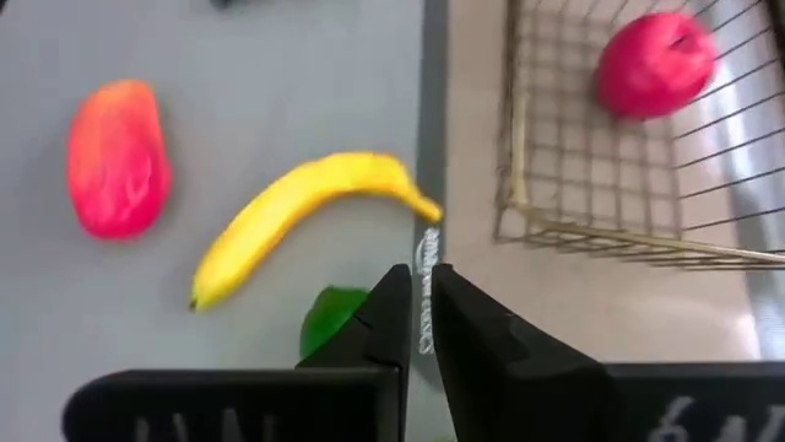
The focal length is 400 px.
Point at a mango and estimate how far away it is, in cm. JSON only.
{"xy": [118, 171], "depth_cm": 26.0}
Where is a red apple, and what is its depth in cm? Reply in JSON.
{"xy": [655, 69], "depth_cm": 29.5}
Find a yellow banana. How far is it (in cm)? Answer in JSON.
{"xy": [350, 172], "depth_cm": 29.2}
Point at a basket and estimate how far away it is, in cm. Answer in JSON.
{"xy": [635, 192], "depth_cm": 33.5}
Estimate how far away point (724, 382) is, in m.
0.04
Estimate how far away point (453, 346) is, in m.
0.08
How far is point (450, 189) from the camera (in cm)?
32.6
